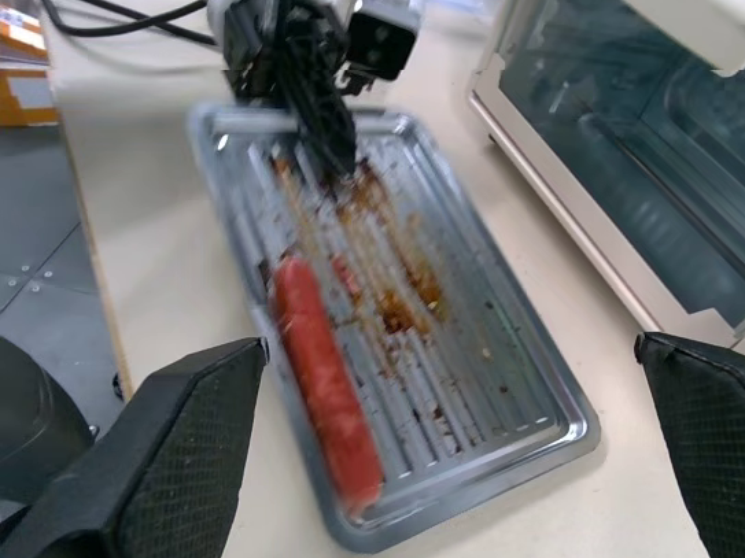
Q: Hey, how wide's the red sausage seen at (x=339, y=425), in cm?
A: 1.9 cm
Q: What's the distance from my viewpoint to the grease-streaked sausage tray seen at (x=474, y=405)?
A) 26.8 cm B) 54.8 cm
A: A
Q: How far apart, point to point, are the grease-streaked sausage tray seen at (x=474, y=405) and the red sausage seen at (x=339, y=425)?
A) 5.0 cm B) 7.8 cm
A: B
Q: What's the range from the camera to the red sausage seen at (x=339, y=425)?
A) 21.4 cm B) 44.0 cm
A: A
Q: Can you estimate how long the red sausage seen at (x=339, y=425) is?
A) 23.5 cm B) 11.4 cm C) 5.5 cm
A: B
